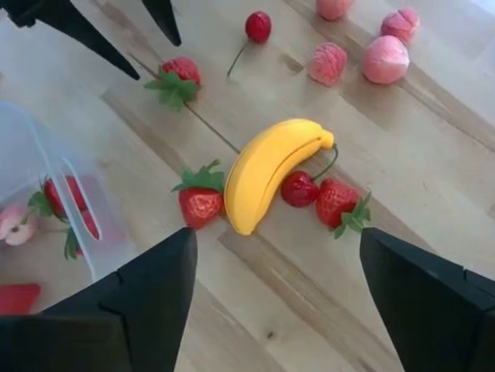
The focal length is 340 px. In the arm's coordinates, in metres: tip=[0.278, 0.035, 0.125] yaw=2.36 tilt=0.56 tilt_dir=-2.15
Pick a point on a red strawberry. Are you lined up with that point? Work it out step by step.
Red strawberry: at (6, 300)
Going straight down, the gripper lands at: (296, 246)
Offset right in the picture: about -0.207 m
Offset up in the picture: about -0.039 m
Picture right, in the arm's axes = (cos(yaw), sin(yaw)) = (cos(2.36), sin(2.36)) = (-0.710, 0.704)
Picture up, in the arm's axes = (-sin(yaw), cos(yaw)) = (-0.704, -0.710)
Move = offset right * picture right + offset up * picture up = -0.207 * (-0.710, 0.704) + (-0.039) * (-0.704, -0.710) = (0.174, -0.118) m
Goal = tip + move = (0.278, 0.035) + (0.174, -0.118) = (0.452, -0.083) m
Length of the move = sqrt(0.174^2 + (-0.118)^2) = 0.210 m
Lined up (within 0.02 m)? 0.210 >= 0.02, so no
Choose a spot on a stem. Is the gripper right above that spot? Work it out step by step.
Stem: at (334, 148)
Going straight down, the gripper lands at: (296, 246)
Offset right in the picture: about 0.030 m
Offset up in the picture: about 0.072 m
Picture right, in the arm's axes = (cos(yaw), sin(yaw)) = (cos(2.36), sin(2.36)) = (-0.710, 0.704)
Picture up, in the arm's axes = (-sin(yaw), cos(yaw)) = (-0.704, -0.710)
Move = offset right * picture right + offset up * picture up = 0.030 * (-0.710, 0.704) + 0.072 * (-0.704, -0.710) = (-0.072, -0.030) m
Goal = tip + move = (0.278, 0.035) + (-0.072, -0.030) = (0.206, 0.005) m
Length of the move = sqrt((-0.072)^2 + (-0.030)^2) = 0.078 m
Lined up (within 0.02 m)? 0.078 >= 0.02, so no
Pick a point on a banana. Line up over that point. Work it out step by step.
Banana: at (289, 143)
Going straight down, the gripper lands at: (296, 246)
Offset right in the picture: about -0.003 m
Offset up in the picture: about 0.068 m
Picture right, in the arm's axes = (cos(yaw), sin(yaw)) = (cos(2.36), sin(2.36)) = (-0.710, 0.704)
Picture up, in the arm's axes = (-sin(yaw), cos(yaw)) = (-0.704, -0.710)
Move = offset right * picture right + offset up * picture up = -0.003 * (-0.710, 0.704) + 0.068 * (-0.704, -0.710) = (-0.046, -0.050) m
Goal = tip + move = (0.278, 0.035) + (-0.046, -0.050) = (0.232, -0.015) m
Length of the move = sqrt((-0.046)^2 + (-0.050)^2) = 0.068 m
Lined up to begin with (within 0.02 m)? 0.068 >= 0.02, so no
